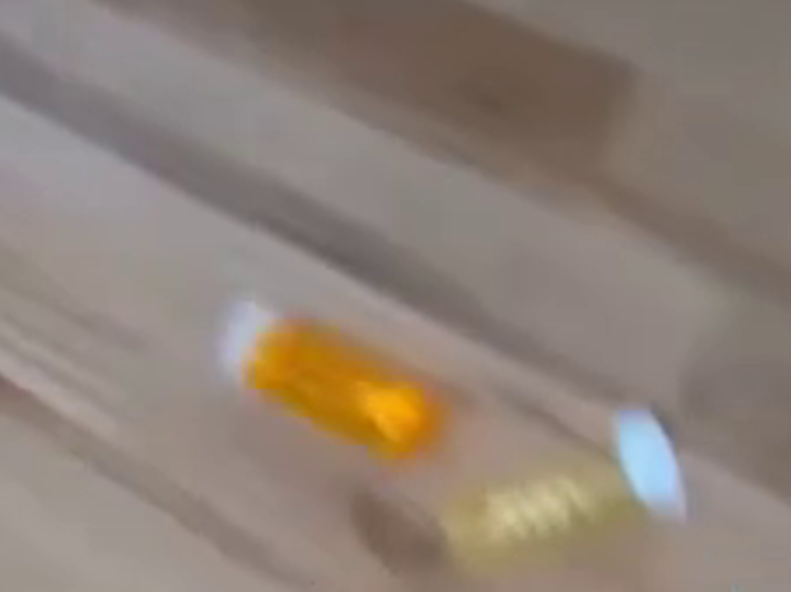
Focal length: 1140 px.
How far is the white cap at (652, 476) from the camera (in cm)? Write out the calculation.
Physical size ≈ 3.0 cm
Edges: (636, 411), (662, 516)
Apparent size = sqrt((662 - 636)^2 + (516 - 411)^2) = 108 px
Distance from the camera = focal length * physical size / apparent size = 1140 * 3.0 / 108 = 31.7 cm
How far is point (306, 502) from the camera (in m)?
0.36
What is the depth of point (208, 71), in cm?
36.1
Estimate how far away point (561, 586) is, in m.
0.33
